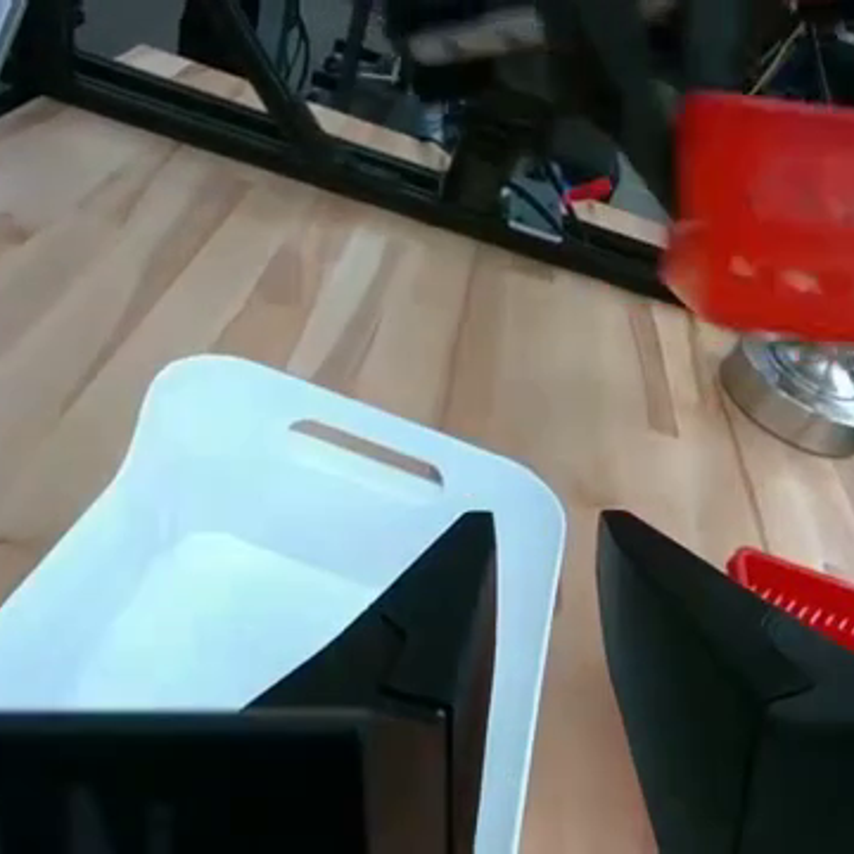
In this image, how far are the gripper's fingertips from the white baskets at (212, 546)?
Approximately 8.6 inches
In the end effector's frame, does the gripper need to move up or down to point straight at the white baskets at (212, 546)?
Down
